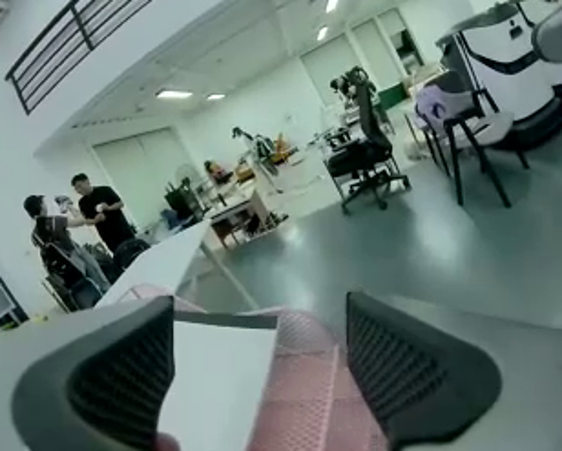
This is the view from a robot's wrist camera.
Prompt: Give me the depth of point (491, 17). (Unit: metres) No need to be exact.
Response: 1.29 metres.

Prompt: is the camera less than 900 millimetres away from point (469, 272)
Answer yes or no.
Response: No.

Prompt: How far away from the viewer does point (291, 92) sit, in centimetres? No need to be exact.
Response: 504 centimetres.

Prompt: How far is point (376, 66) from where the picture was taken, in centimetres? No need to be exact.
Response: 486 centimetres.

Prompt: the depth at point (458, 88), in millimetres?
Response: 1657 millimetres.

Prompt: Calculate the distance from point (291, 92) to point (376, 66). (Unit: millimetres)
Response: 1885 millimetres.

